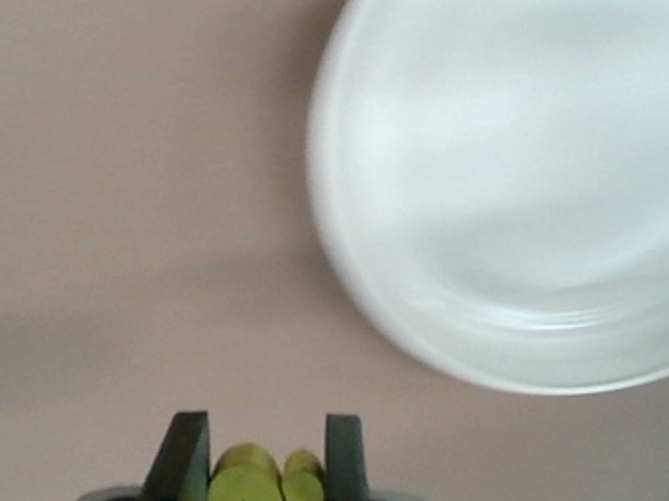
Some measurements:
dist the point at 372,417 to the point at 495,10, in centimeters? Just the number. 16.8
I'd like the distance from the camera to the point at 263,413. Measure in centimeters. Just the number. 31.3
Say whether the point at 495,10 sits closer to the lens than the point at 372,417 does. yes
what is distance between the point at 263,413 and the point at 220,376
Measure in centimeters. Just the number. 2.5
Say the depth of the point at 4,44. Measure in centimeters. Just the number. 24.3
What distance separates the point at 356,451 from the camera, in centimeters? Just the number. 14.6
